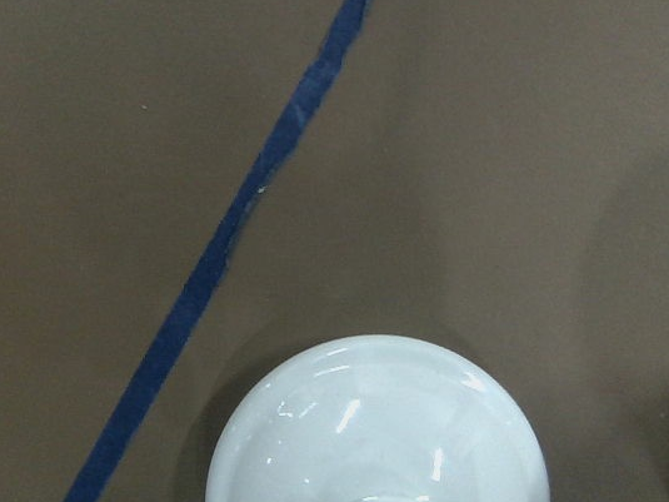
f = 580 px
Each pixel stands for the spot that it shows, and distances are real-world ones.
How far are the spot at pixel (145, 6) and the spot at pixel (81, 150) from each other?
0.051 metres
Let me know the depth of the spot at pixel (81, 150).
0.189 metres
I'd like the distance from the camera to the spot at pixel (539, 165).
0.193 metres
i need the depth for the spot at pixel (384, 403)
0.179 metres
